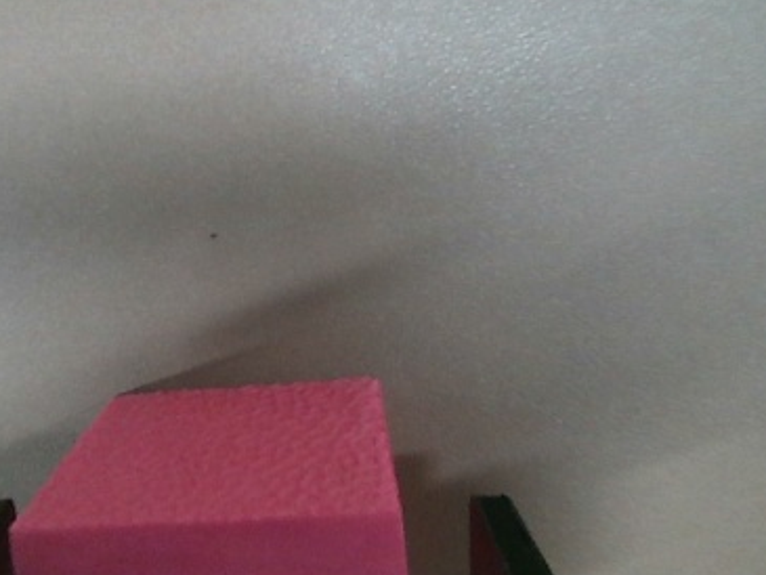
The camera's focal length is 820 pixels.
Right now, the pink block located at <213, 546> is 45 mm from the gripper tips.
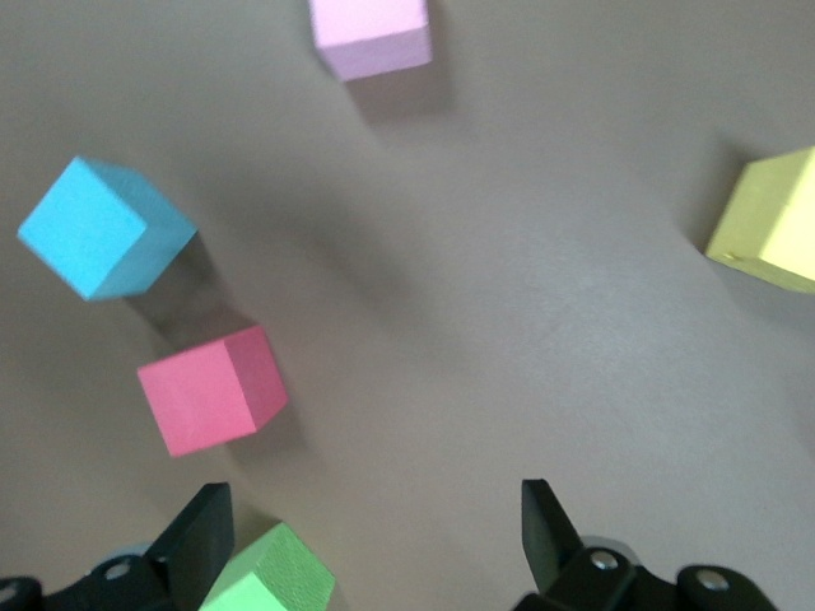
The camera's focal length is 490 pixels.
Right now, the green foam cube located at <275, 575> is 211 mm from the gripper tips.
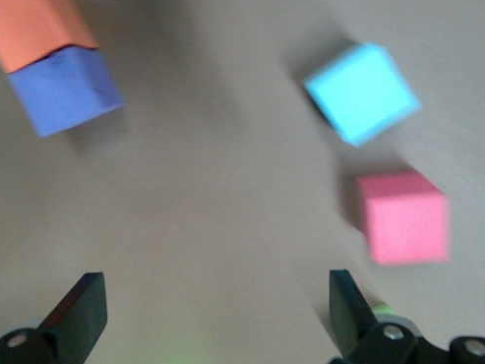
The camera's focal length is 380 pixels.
Right now, the red matte foam cube located at <31, 19> is 268 mm from the gripper tips.
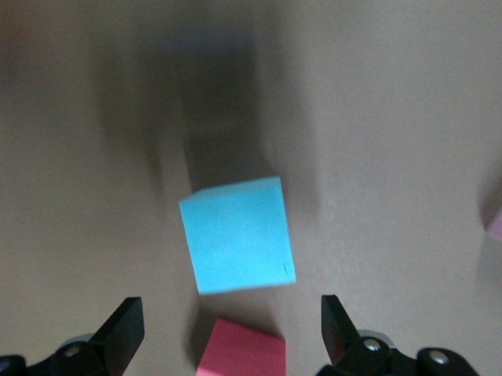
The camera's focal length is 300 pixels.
Right now, the pink block located at <239, 350> is 82 mm from the gripper tips.
